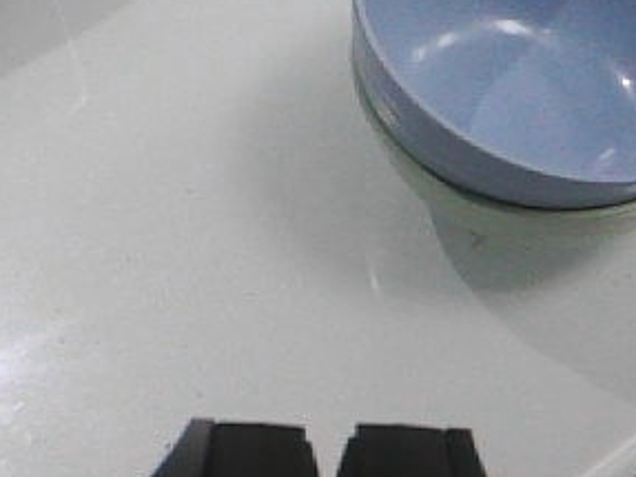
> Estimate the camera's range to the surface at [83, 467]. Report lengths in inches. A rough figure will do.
14 in
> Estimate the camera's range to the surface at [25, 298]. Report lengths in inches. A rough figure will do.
15 in
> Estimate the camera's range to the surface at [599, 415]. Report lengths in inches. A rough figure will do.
14 in
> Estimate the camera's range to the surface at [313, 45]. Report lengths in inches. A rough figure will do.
17 in
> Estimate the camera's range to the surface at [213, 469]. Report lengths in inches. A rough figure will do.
4 in
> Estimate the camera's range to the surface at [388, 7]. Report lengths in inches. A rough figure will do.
15 in
